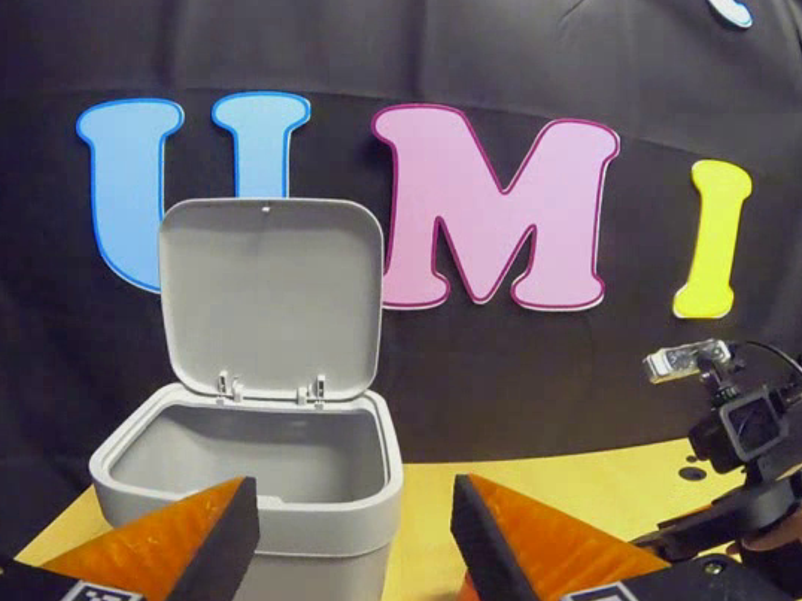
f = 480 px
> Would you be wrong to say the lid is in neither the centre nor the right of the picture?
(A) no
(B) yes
(A)
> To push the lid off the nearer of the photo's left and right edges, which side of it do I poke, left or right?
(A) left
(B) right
(B)
